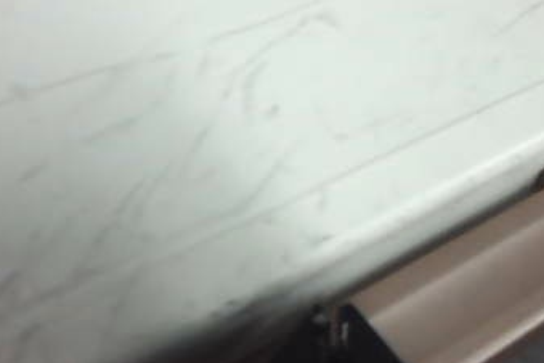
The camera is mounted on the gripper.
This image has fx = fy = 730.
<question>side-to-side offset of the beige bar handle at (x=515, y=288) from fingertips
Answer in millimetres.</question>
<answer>Just about 34 millimetres right.</answer>
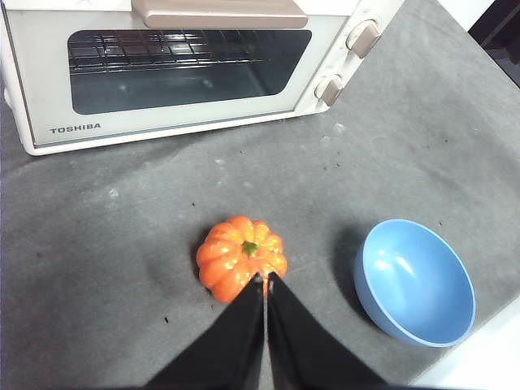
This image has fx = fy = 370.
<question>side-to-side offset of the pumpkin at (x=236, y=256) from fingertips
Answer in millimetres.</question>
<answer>Just about 28 millimetres left.</answer>
